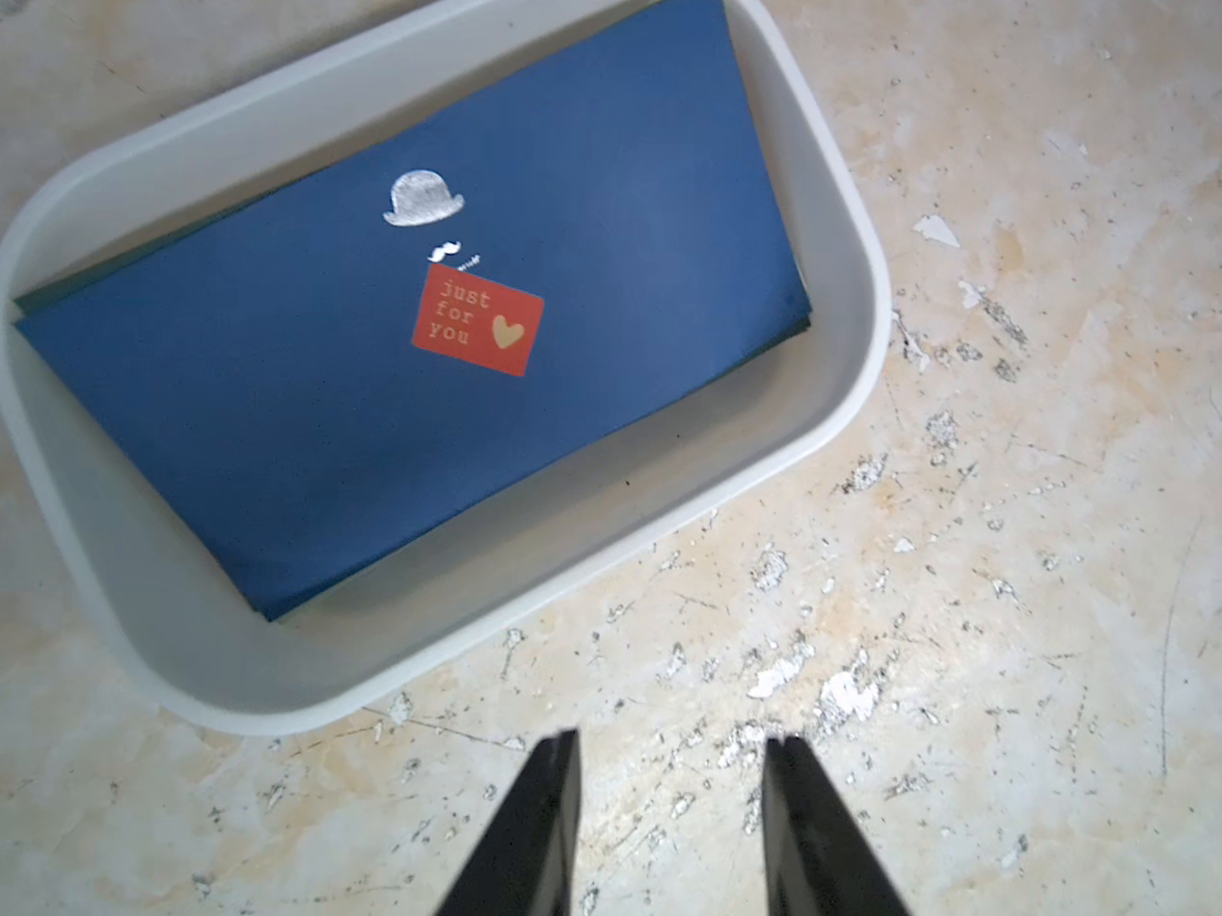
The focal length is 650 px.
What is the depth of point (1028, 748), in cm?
26.3
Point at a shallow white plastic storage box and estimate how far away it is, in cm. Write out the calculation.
Pixel: (127, 546)
Edge pixels: (44, 515), (834, 145)
Apparent size = √((834 − 44)² + (515 − 145)²) = 872 px
Real size ≈ 24.1 cm
Depth = focal length × real size ÷ apparent size = 650 × 24.1 ÷ 872 = 18.0 cm
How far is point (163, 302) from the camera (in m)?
0.180
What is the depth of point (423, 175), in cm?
18.9
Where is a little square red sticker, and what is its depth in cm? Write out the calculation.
Pixel: (481, 320)
Edge pixels: (465, 360), (489, 281)
Apparent size = √((489 − 465)² + (360 − 281)²) = 83 px
Real size ≈ 2.5 cm
Depth = focal length × real size ÷ apparent size = 650 × 2.5 ÷ 83 = 19.6 cm
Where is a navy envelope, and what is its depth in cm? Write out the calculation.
Pixel: (314, 437)
Edge pixels: (140, 470), (762, 159)
Apparent size = √((762 − 140)² + (470 − 159)²) = 695 px
Real size ≈ 21.1 cm
Depth = focal length × real size ÷ apparent size = 650 × 21.1 ÷ 695 = 19.7 cm
